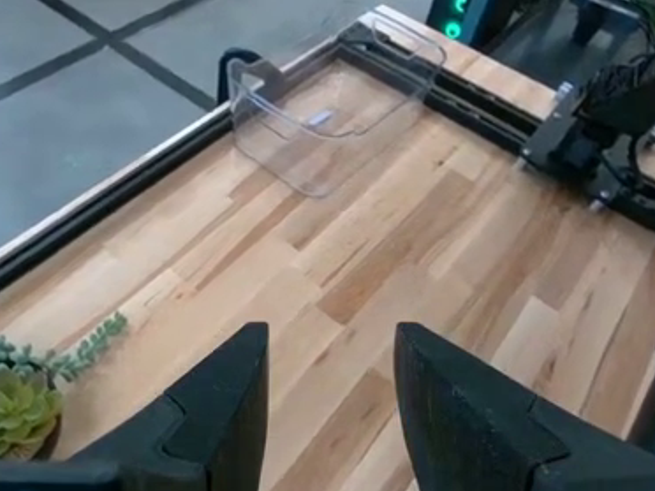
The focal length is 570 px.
the point at 634,120 distance from viewpoint = 2.2ft
the point at 11,109 to the point at 303,465 depth separation = 4.5ft
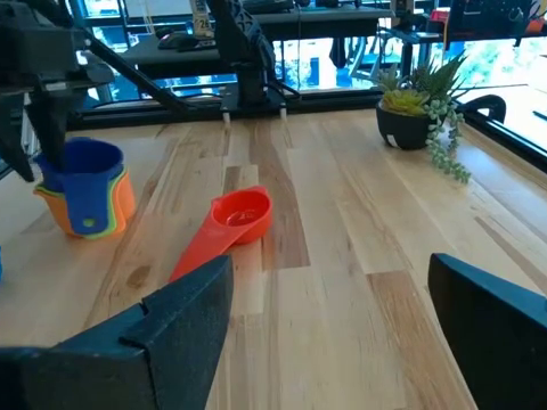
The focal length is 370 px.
the point at 229,275 distance from viewpoint = 0.3ft
the point at 161,128 to the point at 39,276 depth separation = 1.2ft
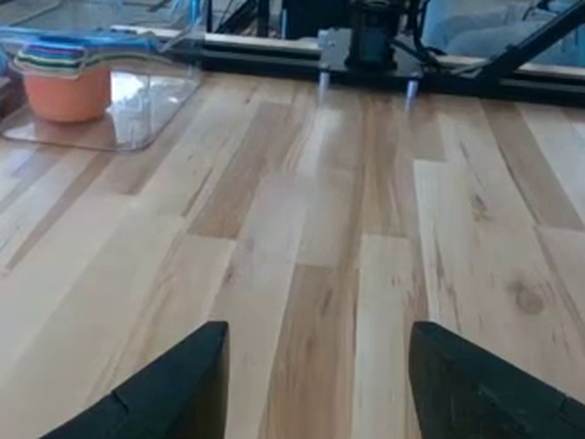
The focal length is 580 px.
the point at 239,184 distance from viewpoint = 1.6ft
the point at 532,122 to the point at 95,88 depth separation = 0.5ft
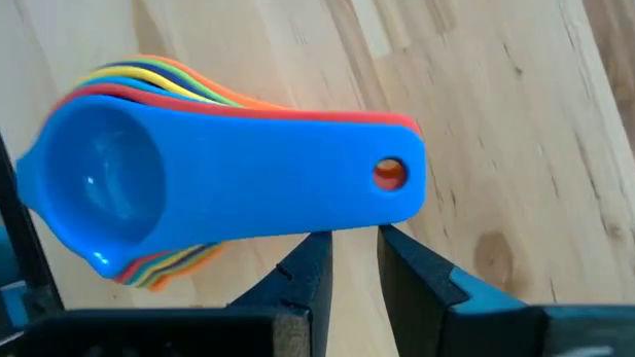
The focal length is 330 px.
the point at 204,37 distance from viewpoint = 0.6ft
the point at 41,286 to the point at 409,143 depth separation = 0.4ft
